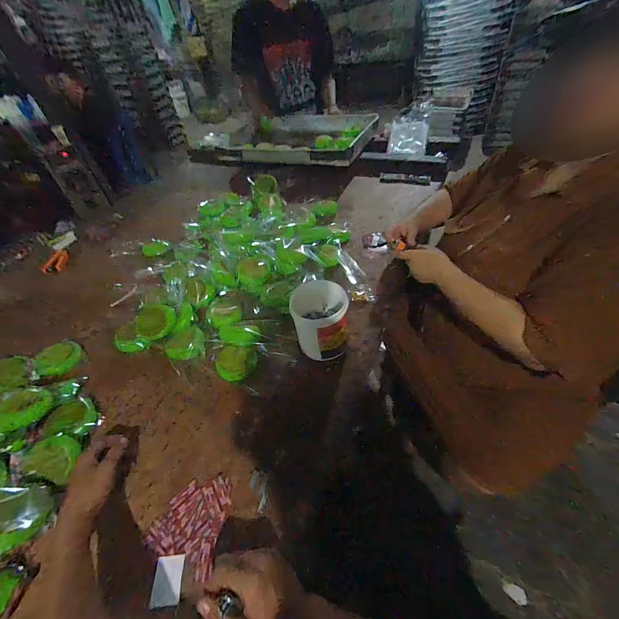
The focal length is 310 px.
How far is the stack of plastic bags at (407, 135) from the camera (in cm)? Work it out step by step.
Edge pixels: (388, 137), (427, 137)
Real size ~ 14.7 cm
Size in pixels = 427 - 388 = 39 px
Depth = focal length * real size / size in pixels = 310 * 14.7 / 39 = 116.8 cm
